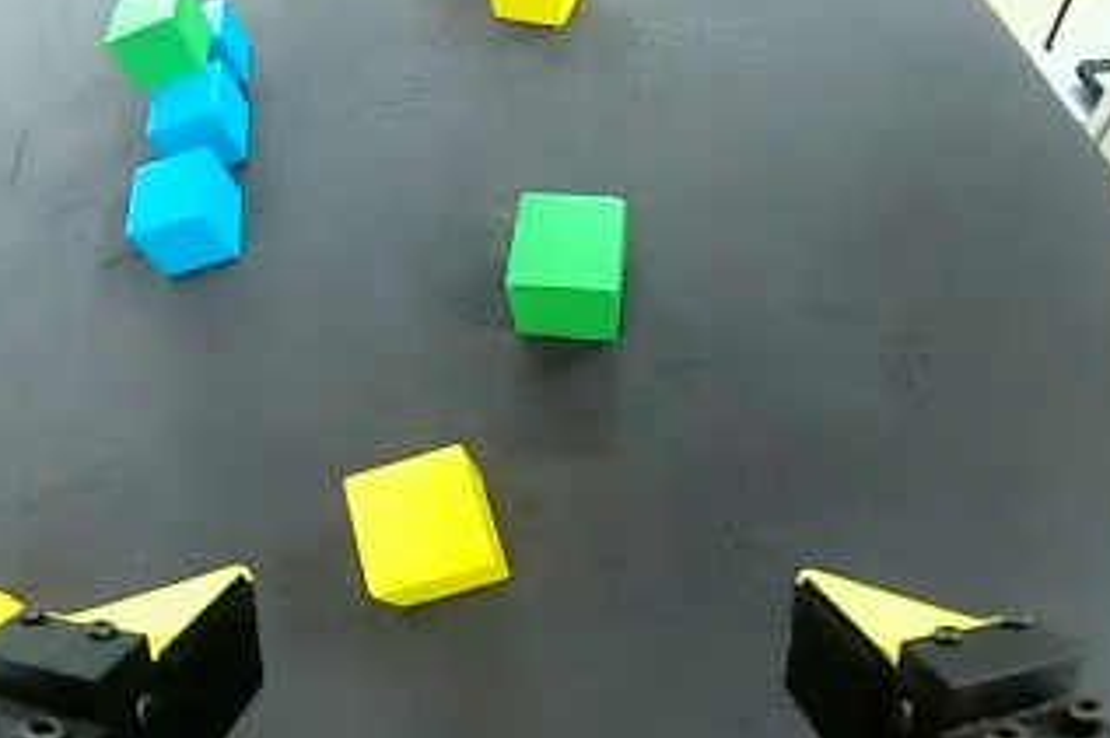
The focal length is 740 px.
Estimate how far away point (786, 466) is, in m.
0.189
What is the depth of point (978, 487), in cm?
17.7
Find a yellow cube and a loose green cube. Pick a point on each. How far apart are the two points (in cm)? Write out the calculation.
Yellow cube: pixel (425, 526), depth ≈ 16.5 cm
Loose green cube: pixel (565, 264), depth ≈ 19.3 cm
Gap across the image ≈ 7.1 cm
Depth gap = 19.3 - 16.5 = 2.8 cm
Distance = √(gap across the image² + depth gap²) = √(7.1² + 2.8²) = 7.6 cm
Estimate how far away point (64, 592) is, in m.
0.192
